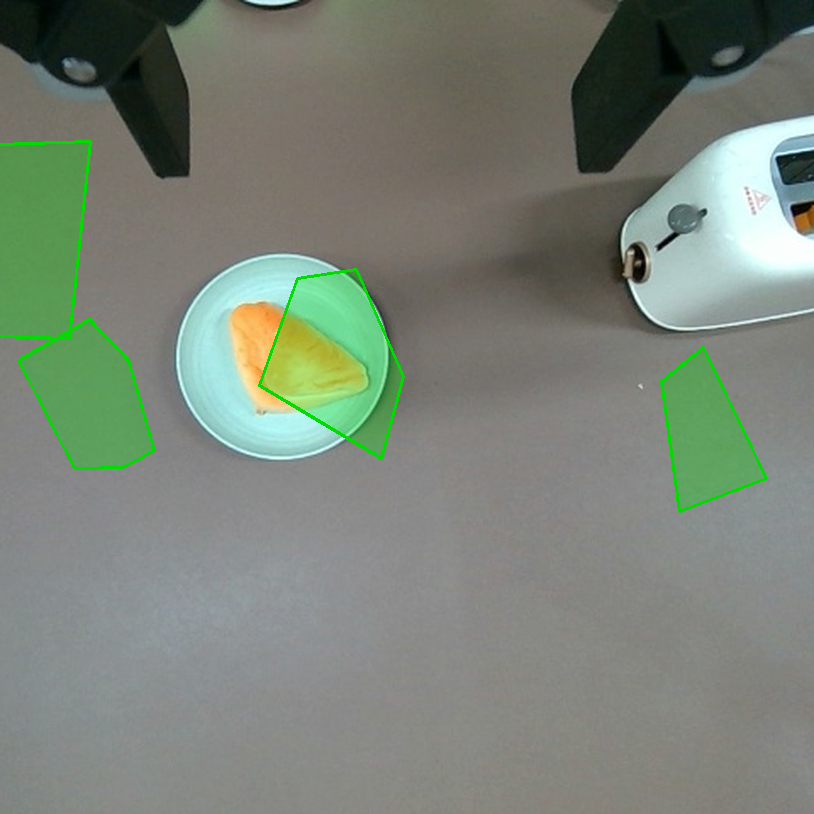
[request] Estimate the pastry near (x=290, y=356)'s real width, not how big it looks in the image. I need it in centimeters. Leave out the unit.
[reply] 9.6
